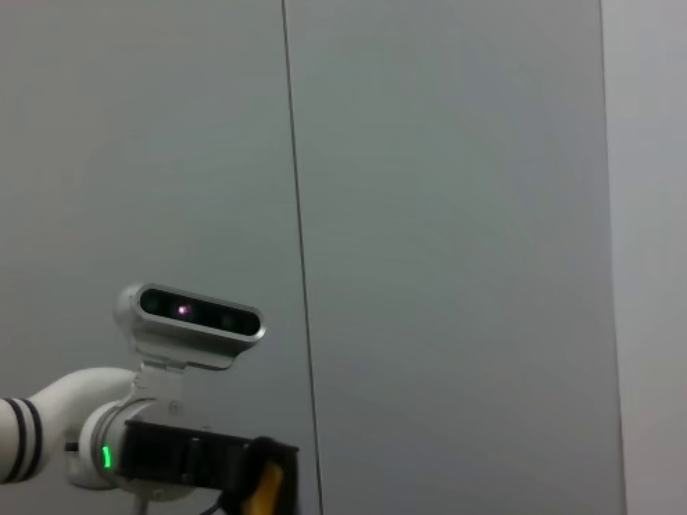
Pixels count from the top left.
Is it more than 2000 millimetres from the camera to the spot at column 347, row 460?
no
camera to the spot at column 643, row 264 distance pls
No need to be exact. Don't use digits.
nine hundred fifty-one millimetres
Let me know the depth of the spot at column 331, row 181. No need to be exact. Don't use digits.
eight hundred sixty-five millimetres
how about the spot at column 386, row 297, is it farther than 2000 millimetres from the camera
no
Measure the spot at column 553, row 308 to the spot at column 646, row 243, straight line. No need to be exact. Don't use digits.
one hundred twenty-five millimetres
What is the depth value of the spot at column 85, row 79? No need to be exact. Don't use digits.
seven hundred eighty-one millimetres
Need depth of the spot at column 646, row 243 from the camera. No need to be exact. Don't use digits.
nine hundred forty-seven millimetres
